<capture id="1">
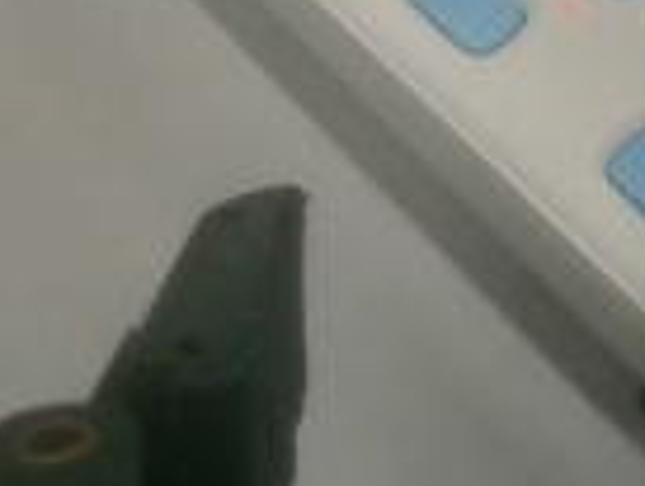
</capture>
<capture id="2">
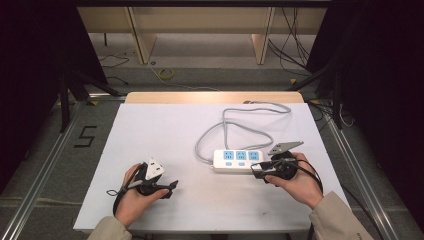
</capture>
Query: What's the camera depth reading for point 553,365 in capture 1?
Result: 16.0 centimetres
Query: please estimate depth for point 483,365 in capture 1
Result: 16.2 centimetres
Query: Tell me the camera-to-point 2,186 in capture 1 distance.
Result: 19.0 centimetres
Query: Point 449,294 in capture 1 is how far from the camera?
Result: 16.7 centimetres
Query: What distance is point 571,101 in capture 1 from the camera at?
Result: 14.3 centimetres
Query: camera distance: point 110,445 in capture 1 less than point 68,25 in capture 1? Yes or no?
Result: Yes
